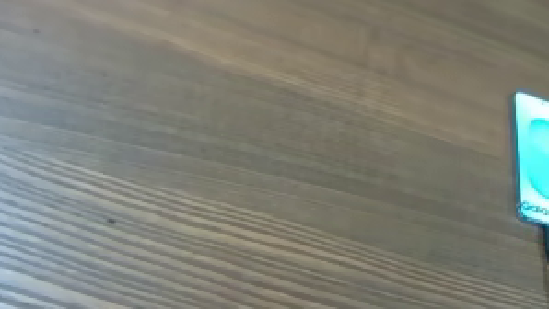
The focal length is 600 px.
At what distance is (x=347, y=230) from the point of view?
454 millimetres

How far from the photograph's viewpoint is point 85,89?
46.5cm

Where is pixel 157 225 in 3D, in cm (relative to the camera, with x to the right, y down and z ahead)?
(-7.6, 4.8, 42.5)

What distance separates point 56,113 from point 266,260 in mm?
176

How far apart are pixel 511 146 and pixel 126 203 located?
34.1 cm

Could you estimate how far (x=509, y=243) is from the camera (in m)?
0.483

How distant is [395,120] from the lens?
52.0 centimetres

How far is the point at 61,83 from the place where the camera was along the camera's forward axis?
1.518 feet

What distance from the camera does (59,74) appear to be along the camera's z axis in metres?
0.466

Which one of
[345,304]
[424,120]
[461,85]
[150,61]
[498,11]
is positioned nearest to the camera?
[345,304]

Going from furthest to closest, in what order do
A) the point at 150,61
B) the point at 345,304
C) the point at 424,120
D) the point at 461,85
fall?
the point at 461,85 → the point at 424,120 → the point at 150,61 → the point at 345,304

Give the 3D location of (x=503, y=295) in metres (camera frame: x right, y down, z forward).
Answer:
(0.184, 0.114, 0.455)

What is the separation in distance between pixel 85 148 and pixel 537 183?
375 millimetres

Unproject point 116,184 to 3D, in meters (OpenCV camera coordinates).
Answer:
(-0.103, 0.021, 0.433)

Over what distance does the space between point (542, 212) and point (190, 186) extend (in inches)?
11.94

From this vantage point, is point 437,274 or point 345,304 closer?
point 345,304

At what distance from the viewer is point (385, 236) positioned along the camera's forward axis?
45.9 cm

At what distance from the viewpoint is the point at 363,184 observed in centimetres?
47.8

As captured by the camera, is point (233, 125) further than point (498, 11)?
No

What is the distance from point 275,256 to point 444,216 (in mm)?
150

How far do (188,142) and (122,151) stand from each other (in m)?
0.046

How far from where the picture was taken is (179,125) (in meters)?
0.467

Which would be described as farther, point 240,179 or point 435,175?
point 435,175
